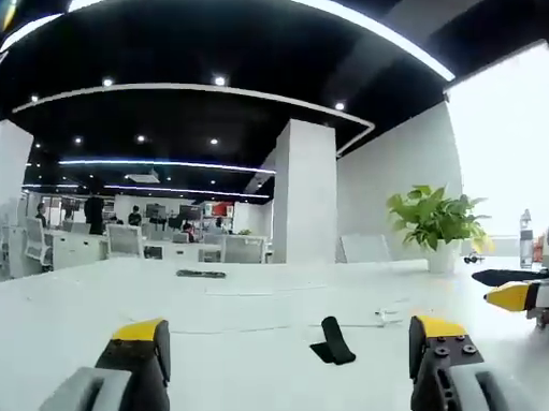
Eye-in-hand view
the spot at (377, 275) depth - 69.4 centimeters
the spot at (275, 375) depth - 15.6 centimeters
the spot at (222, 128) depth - 358.5 centimeters
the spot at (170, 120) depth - 330.4 centimeters
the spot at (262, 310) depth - 35.0 centimeters
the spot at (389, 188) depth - 286.2 centimeters
